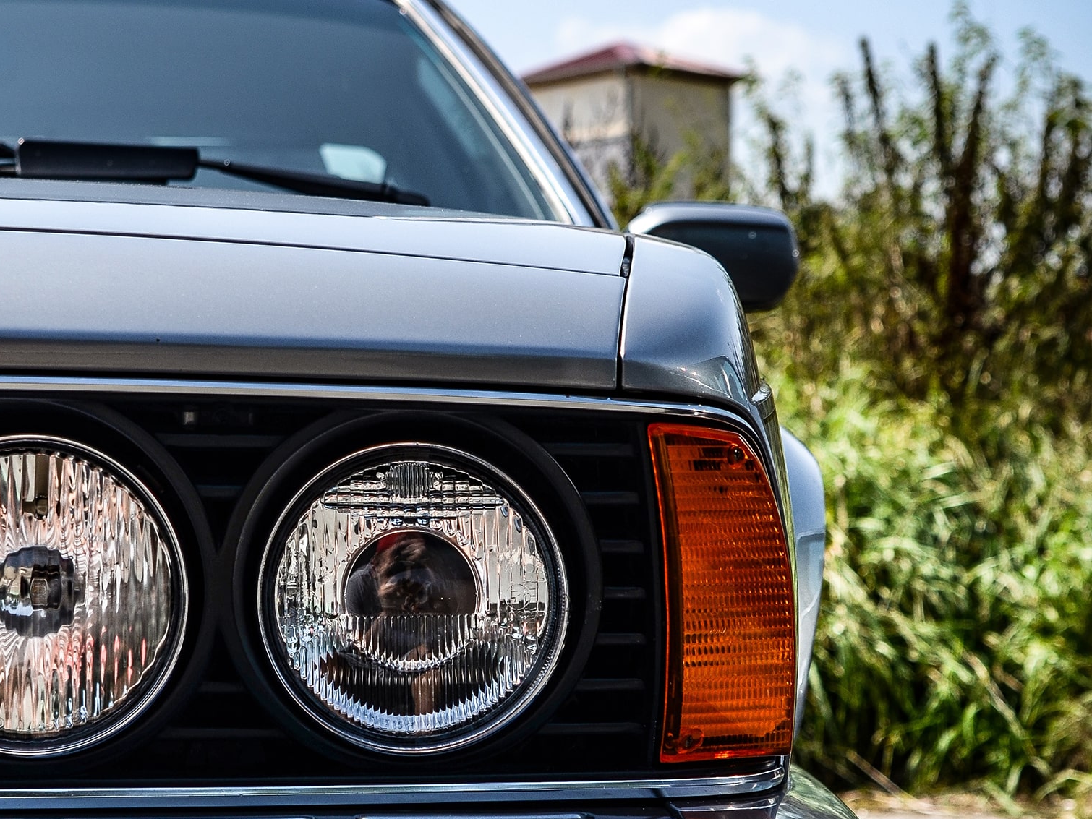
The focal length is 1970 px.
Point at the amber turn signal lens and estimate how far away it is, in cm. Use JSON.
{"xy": [722, 598], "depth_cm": 95.6}
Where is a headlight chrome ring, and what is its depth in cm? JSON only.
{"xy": [29, 595], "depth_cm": 93.5}
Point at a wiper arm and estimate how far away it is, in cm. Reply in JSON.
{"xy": [106, 167], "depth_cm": 129.1}
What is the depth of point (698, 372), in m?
0.943
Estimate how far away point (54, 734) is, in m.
0.940
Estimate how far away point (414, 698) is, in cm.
95.5
